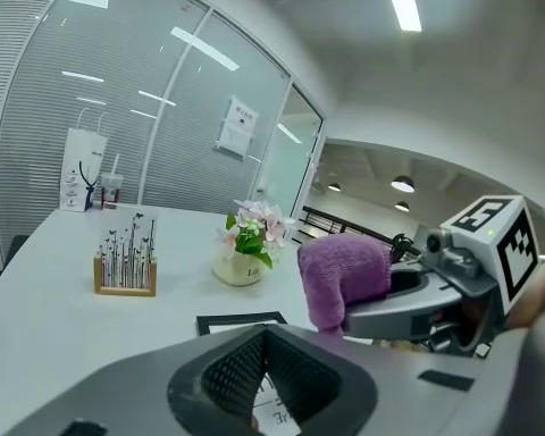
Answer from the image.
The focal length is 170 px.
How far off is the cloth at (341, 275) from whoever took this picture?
11.7 cm
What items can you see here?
Potted flowers, purple cloth, wooden-framed decoration, paper bag, drink cup, black frame, grippers.
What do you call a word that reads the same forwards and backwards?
A word that reads the same in both directions is called a palindrome.
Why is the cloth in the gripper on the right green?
The cloth held by that gripper is actually purple, not green.
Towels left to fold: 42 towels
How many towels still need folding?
There are 42 towels left to fold.
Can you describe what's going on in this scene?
A white table in a bright office-like room holds a pot of flowers, a small wooden-framed decoration, a paper bag and a drink cup. On the right, a gripper with black-and-white square markers on it is holding a purple cloth. Behind the table is a glass partition with blinds.
